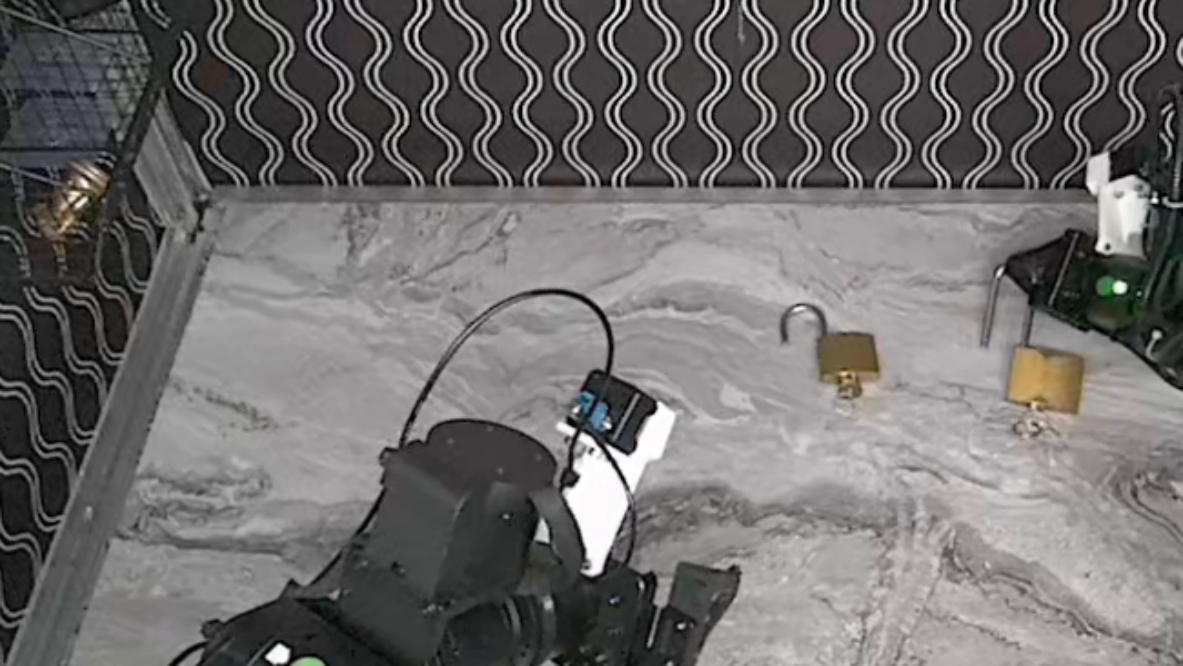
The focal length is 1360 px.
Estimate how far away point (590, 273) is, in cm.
117.8
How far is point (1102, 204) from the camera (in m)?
1.050
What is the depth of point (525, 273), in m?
1.179
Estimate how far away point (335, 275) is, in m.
1.176
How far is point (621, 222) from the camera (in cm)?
121.3
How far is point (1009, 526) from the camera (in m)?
1.019
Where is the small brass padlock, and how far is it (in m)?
(845, 361), 1.110 m
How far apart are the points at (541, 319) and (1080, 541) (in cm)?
47.3
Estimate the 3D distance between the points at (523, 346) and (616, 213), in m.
0.167
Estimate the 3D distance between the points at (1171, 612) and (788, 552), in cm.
27.8
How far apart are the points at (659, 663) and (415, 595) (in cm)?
15.8
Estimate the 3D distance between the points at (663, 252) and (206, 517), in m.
0.429
